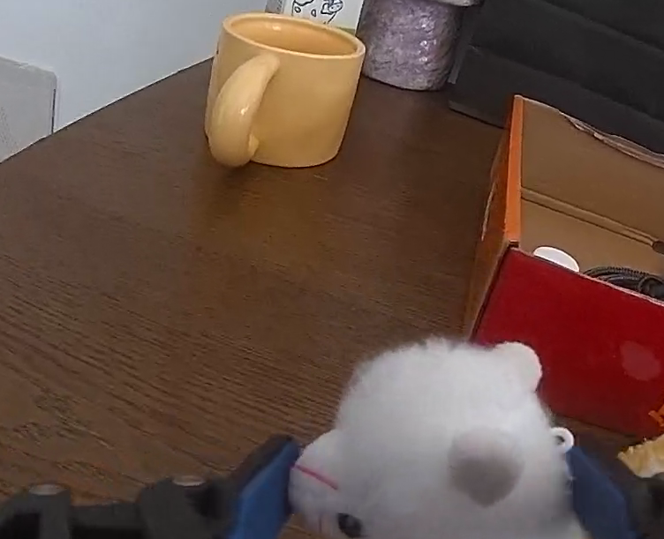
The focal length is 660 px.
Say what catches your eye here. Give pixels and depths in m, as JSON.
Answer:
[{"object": "white plush toy", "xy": [439, 493], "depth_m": 0.120}]

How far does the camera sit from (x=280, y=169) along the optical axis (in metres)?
0.413

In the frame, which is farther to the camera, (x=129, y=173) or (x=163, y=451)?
(x=129, y=173)

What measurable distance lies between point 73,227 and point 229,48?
0.146 m

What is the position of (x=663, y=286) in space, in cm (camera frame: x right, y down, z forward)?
(18.9, 0.9, 34.5)

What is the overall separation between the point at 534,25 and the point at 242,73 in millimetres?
320

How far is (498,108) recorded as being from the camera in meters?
0.587

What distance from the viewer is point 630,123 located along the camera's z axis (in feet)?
1.801

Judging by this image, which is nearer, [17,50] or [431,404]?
[431,404]

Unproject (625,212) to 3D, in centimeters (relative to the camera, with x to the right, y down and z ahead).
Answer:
(20.8, -4.2, 43.8)

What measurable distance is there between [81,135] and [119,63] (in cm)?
48.5

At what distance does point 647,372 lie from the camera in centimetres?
24.4

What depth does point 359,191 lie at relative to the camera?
1.347 feet

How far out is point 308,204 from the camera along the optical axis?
383mm

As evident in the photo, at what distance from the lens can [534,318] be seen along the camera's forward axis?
9.73 inches

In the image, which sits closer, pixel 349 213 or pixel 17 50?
pixel 349 213

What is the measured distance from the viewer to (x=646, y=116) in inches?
21.28

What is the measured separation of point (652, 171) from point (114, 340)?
0.362 metres
